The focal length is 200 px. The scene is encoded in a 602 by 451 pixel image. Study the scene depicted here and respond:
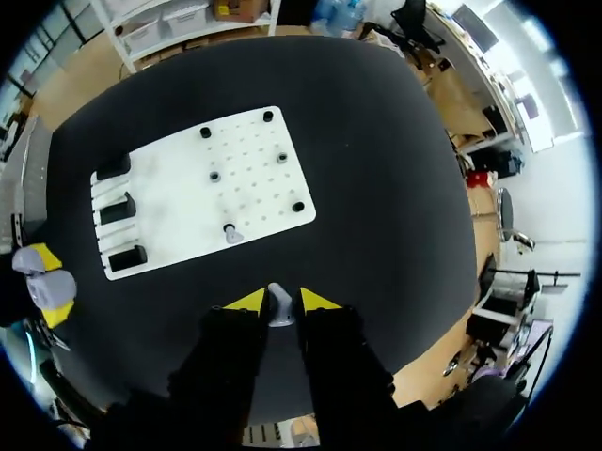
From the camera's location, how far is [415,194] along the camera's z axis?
0.27 m

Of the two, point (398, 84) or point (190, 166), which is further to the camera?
point (398, 84)

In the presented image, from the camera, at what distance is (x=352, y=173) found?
0.825ft

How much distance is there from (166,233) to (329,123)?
0.837 ft

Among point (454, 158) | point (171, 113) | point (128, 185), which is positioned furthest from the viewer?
point (454, 158)

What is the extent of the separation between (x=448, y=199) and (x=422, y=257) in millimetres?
135

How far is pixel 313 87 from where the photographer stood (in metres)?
0.25

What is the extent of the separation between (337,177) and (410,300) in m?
0.23

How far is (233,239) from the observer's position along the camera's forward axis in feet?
0.61

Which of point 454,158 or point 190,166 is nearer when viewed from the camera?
point 190,166

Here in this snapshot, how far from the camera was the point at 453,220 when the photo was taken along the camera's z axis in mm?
291

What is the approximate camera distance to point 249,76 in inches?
9.29

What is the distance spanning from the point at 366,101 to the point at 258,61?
7.35 inches

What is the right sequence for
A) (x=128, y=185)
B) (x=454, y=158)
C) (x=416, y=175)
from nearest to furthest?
1. (x=128, y=185)
2. (x=416, y=175)
3. (x=454, y=158)

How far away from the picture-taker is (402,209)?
0.26m

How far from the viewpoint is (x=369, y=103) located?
0.880ft

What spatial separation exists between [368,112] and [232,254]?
0.29 meters

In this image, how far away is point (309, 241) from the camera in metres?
0.23

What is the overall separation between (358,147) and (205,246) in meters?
0.24

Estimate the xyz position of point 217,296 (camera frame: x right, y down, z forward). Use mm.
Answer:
(-85, 91, 212)

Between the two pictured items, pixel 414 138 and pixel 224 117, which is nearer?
pixel 224 117

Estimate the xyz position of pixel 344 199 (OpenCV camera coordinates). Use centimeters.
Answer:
(7.0, -2.5, 24.7)

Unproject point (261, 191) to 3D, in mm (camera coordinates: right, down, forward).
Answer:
(-31, -32, 223)
